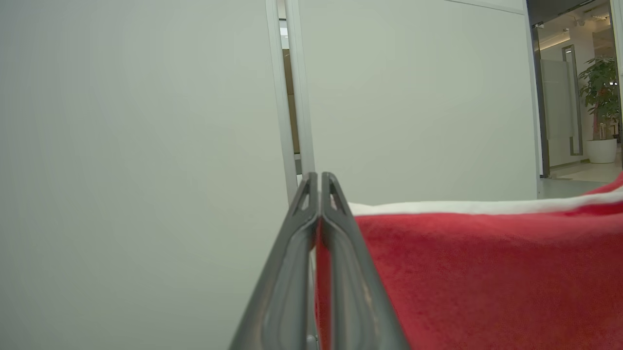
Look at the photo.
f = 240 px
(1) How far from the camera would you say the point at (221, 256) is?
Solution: 61 centimetres
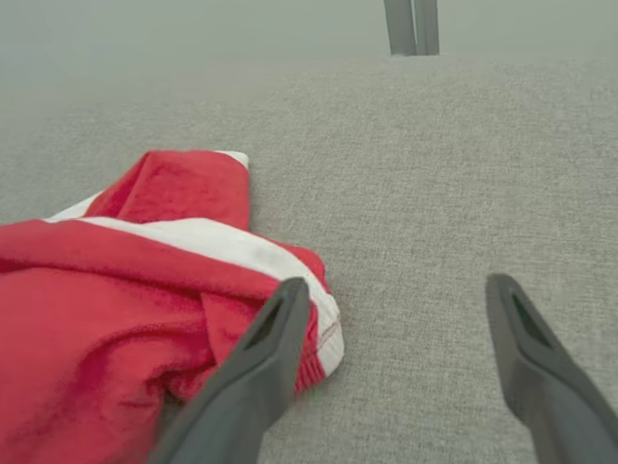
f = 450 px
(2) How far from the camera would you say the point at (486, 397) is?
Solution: 15 centimetres
